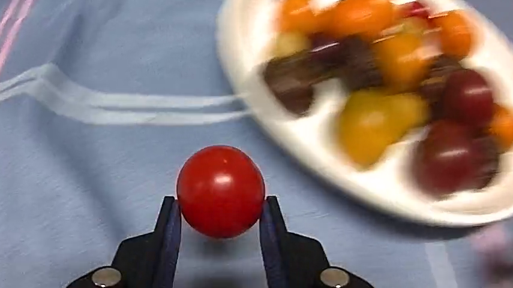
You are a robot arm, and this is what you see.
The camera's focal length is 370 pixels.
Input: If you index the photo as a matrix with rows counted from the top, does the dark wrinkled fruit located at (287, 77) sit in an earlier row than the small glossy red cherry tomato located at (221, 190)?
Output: yes
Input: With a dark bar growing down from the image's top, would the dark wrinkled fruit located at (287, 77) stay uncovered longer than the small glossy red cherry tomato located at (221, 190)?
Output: no
